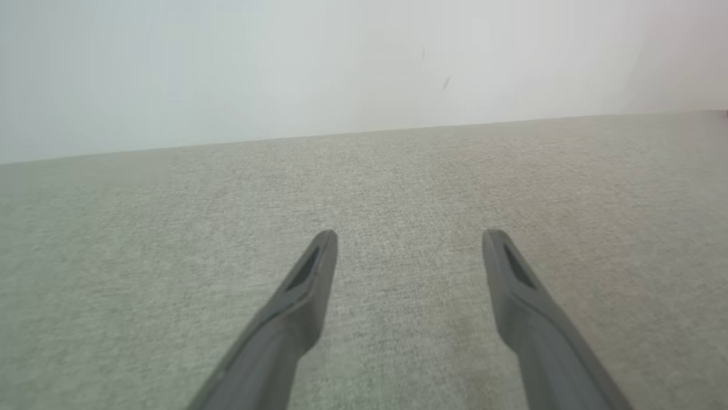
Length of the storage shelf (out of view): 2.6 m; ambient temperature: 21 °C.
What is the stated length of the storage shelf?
The stated length of the storage shelf is 2.6 m.
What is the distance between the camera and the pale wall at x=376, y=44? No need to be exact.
That's 466 millimetres.
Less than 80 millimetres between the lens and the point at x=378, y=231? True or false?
False.
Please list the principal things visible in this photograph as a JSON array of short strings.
["grey speckled surface", "pale wall", "two dark gripper fingers"]
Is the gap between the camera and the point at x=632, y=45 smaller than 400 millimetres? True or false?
False.
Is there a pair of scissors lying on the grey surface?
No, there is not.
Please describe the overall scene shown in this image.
The view looks across a largely bare, grey speckled surface towards a pale upright wall that bears a few faint marks. Two dark gripper fingers extend into the frame from the bottom, with nothing held between them. A small bit of red is just visible at the right edge.
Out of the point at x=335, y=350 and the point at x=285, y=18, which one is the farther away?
The more distant is the point at x=285, y=18.
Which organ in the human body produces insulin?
Insulin is produced by the pancreas.
